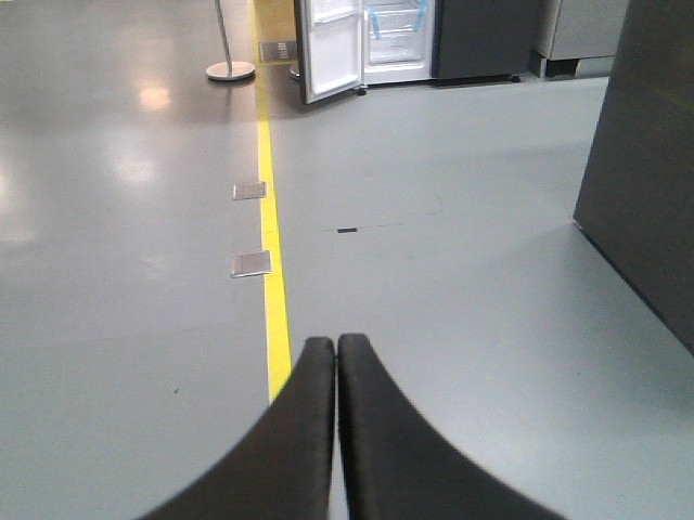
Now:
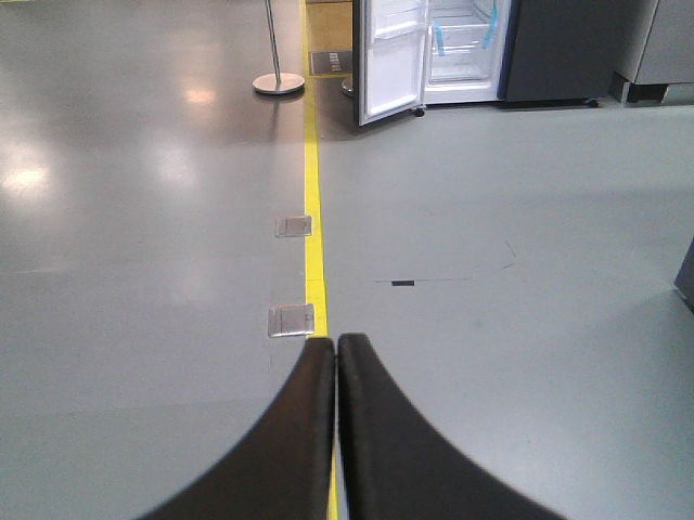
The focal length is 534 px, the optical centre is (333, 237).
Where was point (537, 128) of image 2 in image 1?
[465, 101]
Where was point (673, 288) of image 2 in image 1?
[572, 221]
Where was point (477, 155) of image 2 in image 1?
[413, 125]
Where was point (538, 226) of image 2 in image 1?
[463, 180]
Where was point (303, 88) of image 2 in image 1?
[253, 74]
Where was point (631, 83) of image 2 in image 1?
[547, 60]
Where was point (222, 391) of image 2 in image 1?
[192, 320]
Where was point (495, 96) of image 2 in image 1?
[428, 75]
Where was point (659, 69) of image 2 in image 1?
[570, 46]
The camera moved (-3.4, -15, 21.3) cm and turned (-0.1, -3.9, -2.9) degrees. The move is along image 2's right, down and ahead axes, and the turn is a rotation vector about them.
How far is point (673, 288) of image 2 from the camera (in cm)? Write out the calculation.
Match in image 1: (572, 221)
Lens distortion: small
Corrected for the turn = (572, 221) rotated by (0.1, 3.9, 2.9) degrees = (618, 233)
Shift in x = 618 - 673 = -55 px
Pixels from centre = 618 - 333 = 285 px
Depth = (focal length × move right - pixels from centre × move ahead) / shift = (534 × (-3.4) - 285 × 21.3) / (-55) = (-1815.6 - 6070.5) / (-55) = -7886.1 / (-55) = 143.4 cm
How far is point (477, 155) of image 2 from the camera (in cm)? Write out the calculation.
Match in image 1: (413, 125)
Lens distortion: small
Corrected for the turn = (413, 125) rotated by (0.1, 3.9, 2.9) degrees = (456, 128)
Shift in y = 128 - 155 = -27 px
Pixels from centre = 128 - 237 = -109 px
Depth = (focal length × move down - pixels from centre × move ahead) / shift = (534 × (-15) - (-109) × 21.3) / (-27) = (-8010 - (-2321.7)) / (-27) = -5688.3 / (-27) = 210.7 cm
